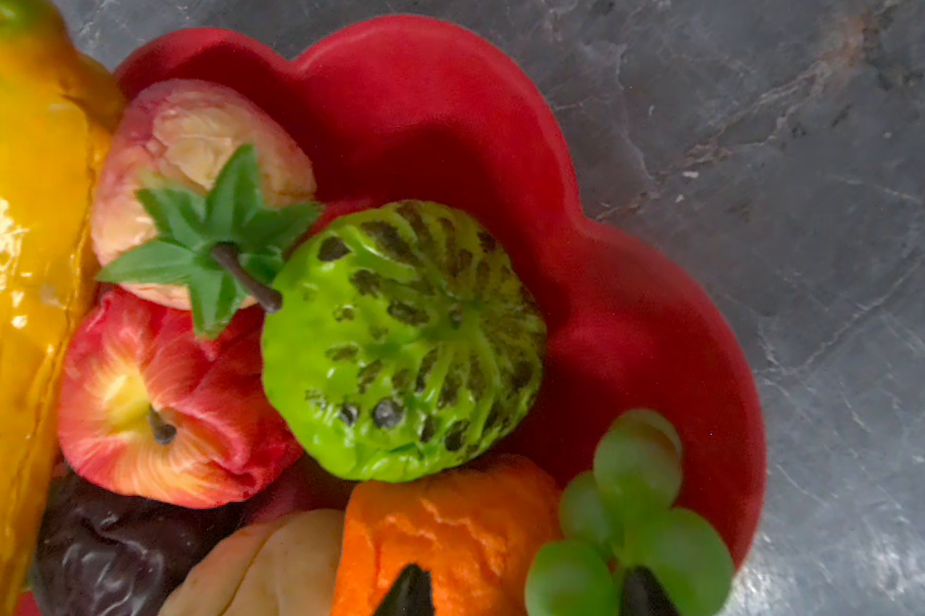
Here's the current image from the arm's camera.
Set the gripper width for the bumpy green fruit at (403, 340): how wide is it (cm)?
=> 6.4 centimetres.
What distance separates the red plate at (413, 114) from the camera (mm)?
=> 149 millimetres.
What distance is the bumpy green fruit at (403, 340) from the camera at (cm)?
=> 12.0 centimetres.
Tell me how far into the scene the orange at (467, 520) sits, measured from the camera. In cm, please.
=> 12.6 centimetres.
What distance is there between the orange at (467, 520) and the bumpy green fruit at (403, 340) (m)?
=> 0.043 metres.
